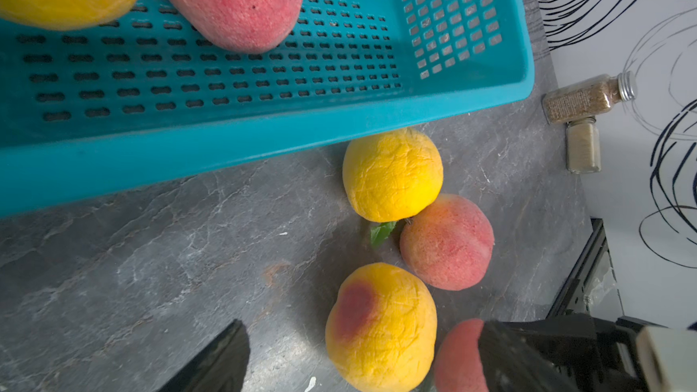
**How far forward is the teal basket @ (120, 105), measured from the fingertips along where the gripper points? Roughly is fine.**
9 cm

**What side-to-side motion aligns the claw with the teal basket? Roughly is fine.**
left 13 cm

